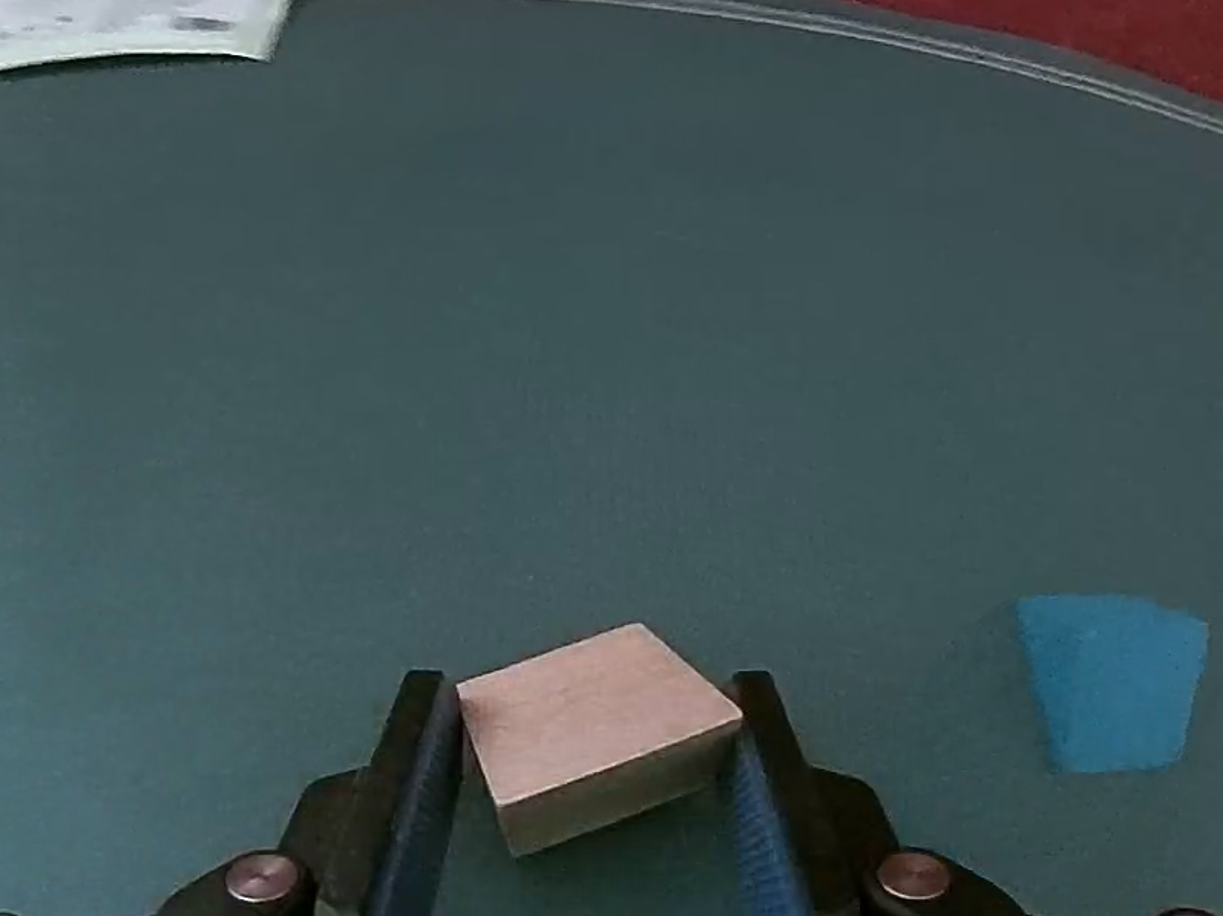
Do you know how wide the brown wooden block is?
3.1 cm
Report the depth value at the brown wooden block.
11.1 cm
